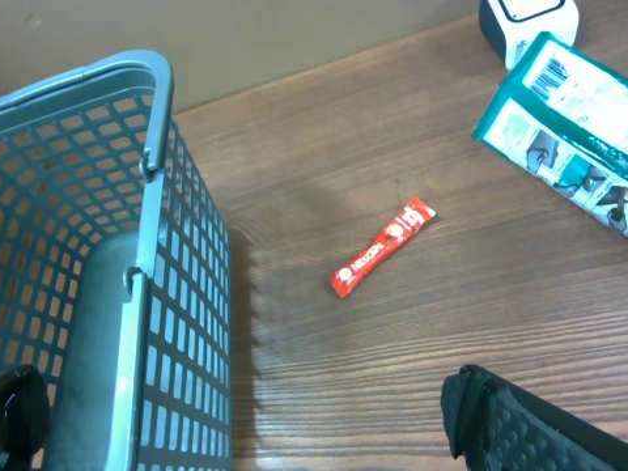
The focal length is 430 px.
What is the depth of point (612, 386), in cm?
38.6
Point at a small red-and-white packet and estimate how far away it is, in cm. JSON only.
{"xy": [415, 215], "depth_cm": 52.2}
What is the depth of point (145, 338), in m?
0.271
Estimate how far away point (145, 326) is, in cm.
27.4
